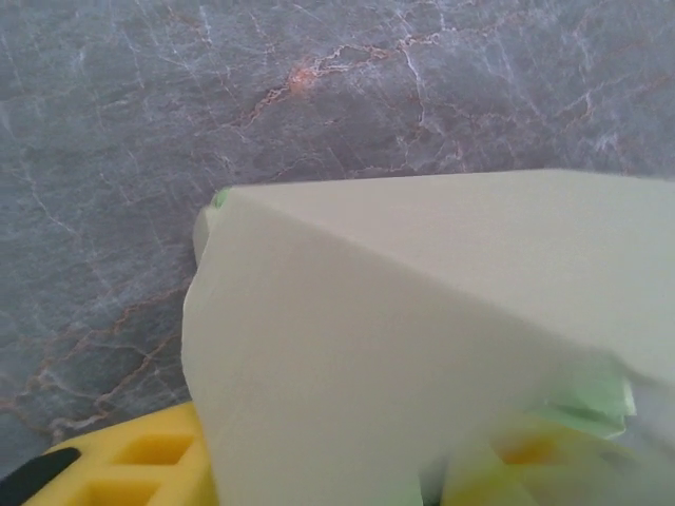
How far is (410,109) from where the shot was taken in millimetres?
198

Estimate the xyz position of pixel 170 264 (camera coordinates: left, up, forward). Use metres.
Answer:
(0.055, -0.003, 0.140)

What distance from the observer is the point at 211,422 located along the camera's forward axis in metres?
0.07

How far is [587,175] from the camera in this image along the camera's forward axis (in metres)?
0.24

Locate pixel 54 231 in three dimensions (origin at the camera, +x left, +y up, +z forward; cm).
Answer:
(8.6, 0.7, 12.8)

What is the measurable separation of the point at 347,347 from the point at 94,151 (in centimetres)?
11.8

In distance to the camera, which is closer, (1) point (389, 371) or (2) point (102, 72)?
(1) point (389, 371)

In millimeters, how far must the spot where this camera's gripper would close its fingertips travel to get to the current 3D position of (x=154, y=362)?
71

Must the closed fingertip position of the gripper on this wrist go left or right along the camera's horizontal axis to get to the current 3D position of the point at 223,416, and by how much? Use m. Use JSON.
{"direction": "left", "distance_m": 0.021}

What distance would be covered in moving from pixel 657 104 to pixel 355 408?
0.35m

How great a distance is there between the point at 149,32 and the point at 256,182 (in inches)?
2.65

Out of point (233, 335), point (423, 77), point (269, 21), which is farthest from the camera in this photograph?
point (423, 77)

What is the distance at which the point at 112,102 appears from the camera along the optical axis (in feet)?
0.47

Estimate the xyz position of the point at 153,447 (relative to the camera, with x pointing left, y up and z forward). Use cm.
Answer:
(3.1, -3.4, 7.2)

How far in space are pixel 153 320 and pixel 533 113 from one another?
0.23 meters

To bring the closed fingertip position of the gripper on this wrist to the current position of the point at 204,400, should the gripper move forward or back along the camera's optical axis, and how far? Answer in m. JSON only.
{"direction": "back", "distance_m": 0.017}

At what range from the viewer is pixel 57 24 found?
13.9cm

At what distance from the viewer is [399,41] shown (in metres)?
0.20

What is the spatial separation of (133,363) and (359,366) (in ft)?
0.31

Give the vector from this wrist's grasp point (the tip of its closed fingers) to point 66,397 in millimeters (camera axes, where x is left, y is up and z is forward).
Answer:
(80, -8, 28)

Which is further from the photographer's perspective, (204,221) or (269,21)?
(269,21)

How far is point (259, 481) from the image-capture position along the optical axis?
0.07 metres

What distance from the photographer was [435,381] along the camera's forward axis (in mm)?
61

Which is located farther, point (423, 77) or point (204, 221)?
point (423, 77)

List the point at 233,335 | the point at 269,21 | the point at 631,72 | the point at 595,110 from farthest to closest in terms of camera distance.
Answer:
the point at 631,72 > the point at 595,110 > the point at 269,21 > the point at 233,335

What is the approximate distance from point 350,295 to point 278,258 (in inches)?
0.70

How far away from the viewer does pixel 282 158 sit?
0.17 metres
